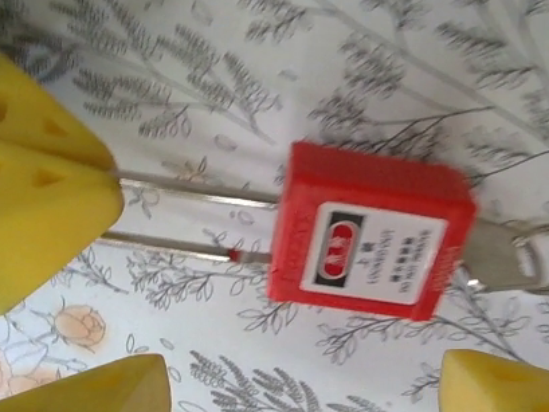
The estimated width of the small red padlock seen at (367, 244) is 4.6 cm.
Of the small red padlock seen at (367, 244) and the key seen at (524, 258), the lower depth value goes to the small red padlock.
